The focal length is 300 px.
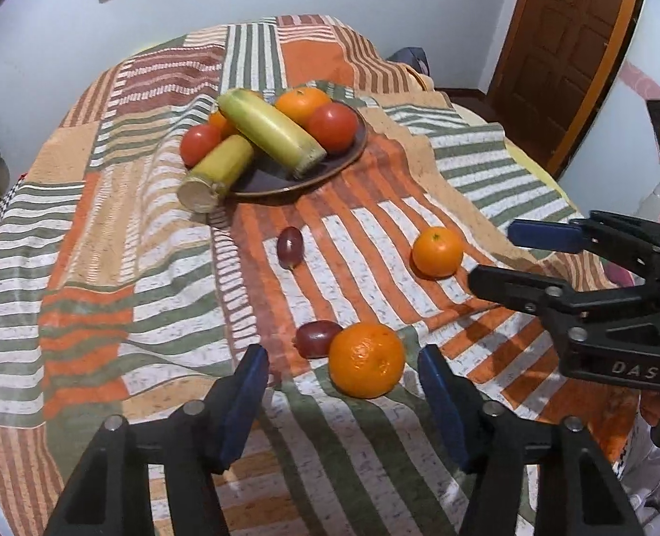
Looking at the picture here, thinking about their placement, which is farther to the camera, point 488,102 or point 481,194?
point 488,102

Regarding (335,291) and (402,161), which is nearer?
(335,291)

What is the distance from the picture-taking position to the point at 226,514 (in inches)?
3.70

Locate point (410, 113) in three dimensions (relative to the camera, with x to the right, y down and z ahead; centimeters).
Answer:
(10.1, -19.9, 33.0)

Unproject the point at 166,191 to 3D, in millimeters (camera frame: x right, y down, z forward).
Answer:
(-148, -69, 229)

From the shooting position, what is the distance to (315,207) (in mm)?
229

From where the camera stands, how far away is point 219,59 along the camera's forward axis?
1.316ft

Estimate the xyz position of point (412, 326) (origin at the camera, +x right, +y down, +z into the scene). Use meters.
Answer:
(0.046, 0.033, 0.159)

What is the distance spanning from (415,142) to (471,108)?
6.382 ft

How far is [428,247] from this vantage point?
0.177 meters

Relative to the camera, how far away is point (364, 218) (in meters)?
0.218

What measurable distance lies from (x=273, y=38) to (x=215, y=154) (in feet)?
1.416

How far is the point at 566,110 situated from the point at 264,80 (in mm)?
1863

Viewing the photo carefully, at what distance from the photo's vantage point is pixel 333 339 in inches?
5.47

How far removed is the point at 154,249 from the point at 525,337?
0.276 metres

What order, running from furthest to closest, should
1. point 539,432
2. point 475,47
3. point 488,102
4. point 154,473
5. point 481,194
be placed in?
point 488,102 > point 475,47 > point 481,194 > point 154,473 > point 539,432

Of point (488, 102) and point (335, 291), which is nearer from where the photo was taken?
point (335, 291)

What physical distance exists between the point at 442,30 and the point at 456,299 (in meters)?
1.879

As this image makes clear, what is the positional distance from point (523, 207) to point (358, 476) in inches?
10.40

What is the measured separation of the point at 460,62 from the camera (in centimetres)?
149.7

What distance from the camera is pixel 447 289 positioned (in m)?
0.180

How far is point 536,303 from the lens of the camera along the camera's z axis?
102 mm

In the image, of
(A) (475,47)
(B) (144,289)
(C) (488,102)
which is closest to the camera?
(B) (144,289)
